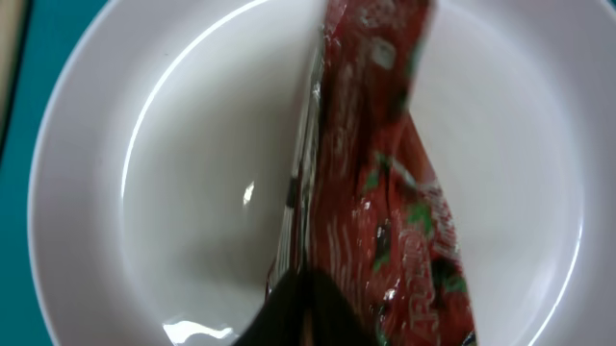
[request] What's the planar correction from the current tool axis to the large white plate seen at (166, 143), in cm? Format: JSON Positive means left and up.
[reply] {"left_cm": 4, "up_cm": 4}
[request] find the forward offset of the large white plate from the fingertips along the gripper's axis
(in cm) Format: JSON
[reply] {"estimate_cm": 2}
